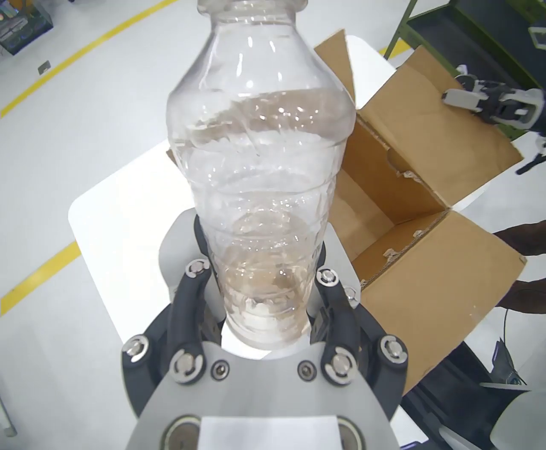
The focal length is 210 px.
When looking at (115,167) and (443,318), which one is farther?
(115,167)

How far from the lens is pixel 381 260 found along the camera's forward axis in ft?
1.125

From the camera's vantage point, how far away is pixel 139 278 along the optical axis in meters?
0.484

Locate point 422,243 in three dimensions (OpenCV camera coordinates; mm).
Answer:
(240, 26, 302)

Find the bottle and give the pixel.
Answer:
(260, 169)

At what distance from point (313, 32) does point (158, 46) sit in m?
1.132

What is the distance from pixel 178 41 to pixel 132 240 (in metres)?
1.698

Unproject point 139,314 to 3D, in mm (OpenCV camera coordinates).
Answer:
(-297, 206, 467)

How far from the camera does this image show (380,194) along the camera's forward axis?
44.7cm

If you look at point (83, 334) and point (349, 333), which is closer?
point (349, 333)

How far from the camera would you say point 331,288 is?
8.7 cm

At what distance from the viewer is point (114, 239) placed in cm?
50.5

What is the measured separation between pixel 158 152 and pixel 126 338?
0.472m

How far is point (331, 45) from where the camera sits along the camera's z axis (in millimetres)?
275

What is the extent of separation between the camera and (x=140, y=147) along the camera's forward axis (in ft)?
4.112

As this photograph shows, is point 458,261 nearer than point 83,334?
Yes

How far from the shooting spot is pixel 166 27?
1445 millimetres

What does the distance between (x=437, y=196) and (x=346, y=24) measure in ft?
5.987
